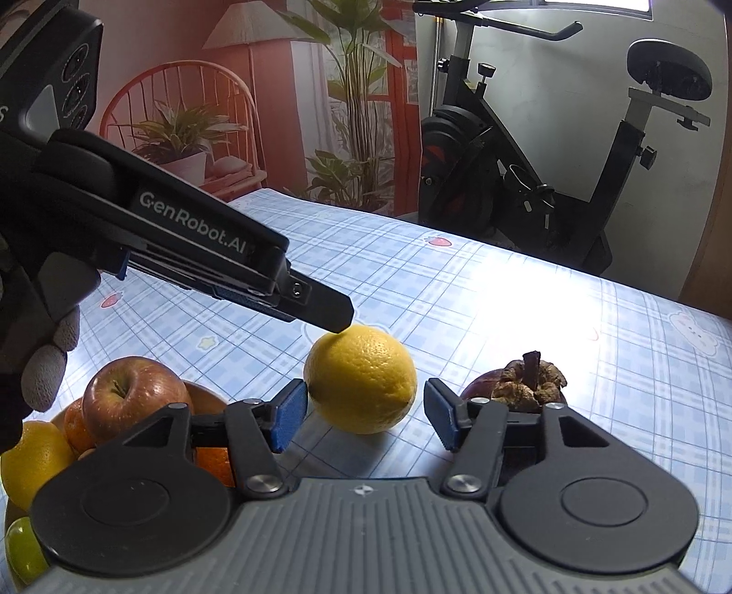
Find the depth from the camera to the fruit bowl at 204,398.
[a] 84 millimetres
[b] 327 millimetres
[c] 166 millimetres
[c]
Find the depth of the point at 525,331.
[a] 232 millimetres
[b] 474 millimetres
[a]
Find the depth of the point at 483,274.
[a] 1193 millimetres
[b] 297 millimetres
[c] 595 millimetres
[b]
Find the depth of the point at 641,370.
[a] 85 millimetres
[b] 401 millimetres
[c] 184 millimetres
[c]
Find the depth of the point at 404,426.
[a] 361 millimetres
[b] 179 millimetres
[b]
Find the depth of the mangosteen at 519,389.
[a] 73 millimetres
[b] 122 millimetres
[b]
